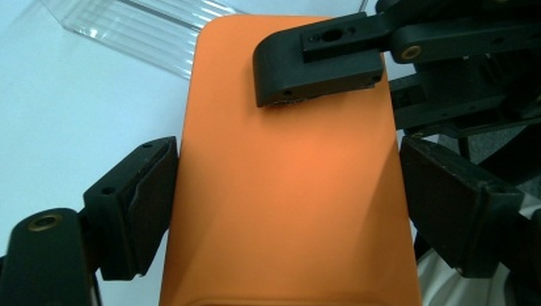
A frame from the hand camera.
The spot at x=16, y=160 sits 22.1 cm from the camera.
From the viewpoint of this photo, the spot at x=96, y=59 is 25.7 cm away.
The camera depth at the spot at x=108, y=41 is 26.3 cm.
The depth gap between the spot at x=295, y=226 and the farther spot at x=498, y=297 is 15.7 cm.
